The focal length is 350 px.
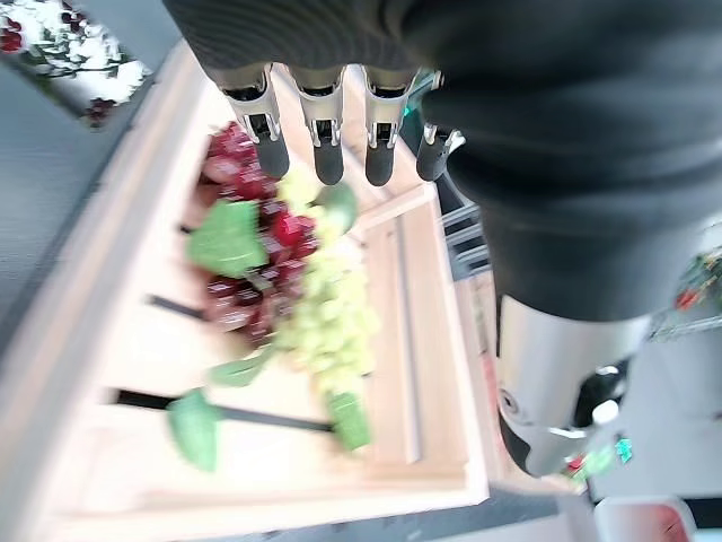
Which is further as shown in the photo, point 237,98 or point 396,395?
point 396,395

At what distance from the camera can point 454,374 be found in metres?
0.359

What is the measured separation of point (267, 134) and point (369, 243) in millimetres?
367

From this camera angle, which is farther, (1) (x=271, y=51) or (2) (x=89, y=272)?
(2) (x=89, y=272)

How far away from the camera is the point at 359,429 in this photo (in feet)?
1.151

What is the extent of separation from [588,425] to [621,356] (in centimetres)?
2.2

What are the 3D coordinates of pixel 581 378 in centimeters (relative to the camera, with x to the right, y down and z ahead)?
(4.4, 1.8, 7.3)

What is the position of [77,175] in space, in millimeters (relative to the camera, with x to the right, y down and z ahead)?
(-208, -82, 253)

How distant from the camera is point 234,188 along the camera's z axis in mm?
294

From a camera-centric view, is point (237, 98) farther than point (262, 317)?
No

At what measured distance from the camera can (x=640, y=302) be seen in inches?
2.40

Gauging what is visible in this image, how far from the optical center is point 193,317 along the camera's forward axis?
27.6 centimetres

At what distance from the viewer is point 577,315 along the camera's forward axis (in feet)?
0.212

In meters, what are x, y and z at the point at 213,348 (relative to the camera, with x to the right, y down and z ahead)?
(-0.123, 0.045, 0.281)

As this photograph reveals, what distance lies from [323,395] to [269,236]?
166 mm

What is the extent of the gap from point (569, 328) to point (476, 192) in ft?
0.101

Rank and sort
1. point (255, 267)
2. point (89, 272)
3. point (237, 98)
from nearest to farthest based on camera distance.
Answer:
point (237, 98) < point (89, 272) < point (255, 267)

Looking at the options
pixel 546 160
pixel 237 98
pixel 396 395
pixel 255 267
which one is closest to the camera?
pixel 546 160

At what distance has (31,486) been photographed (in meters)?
0.132

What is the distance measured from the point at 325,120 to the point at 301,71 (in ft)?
0.144

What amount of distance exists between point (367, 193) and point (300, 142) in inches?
4.49

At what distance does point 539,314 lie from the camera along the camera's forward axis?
0.068m

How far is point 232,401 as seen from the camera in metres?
0.281
